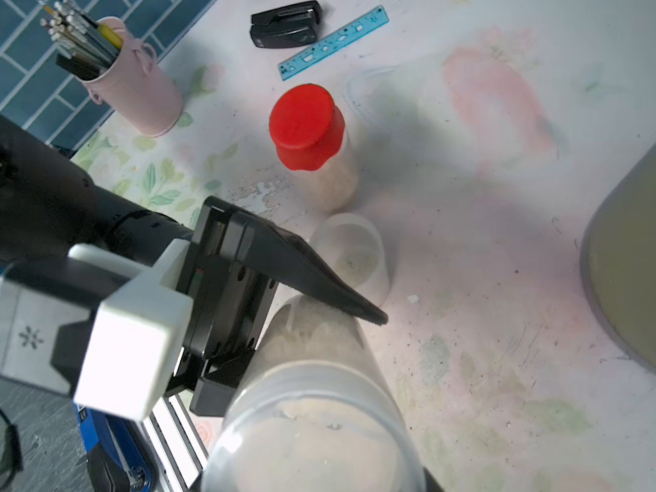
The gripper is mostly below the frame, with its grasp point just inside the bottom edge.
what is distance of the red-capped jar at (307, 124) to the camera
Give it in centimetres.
30.9 centimeters
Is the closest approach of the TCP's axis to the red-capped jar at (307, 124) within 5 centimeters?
no
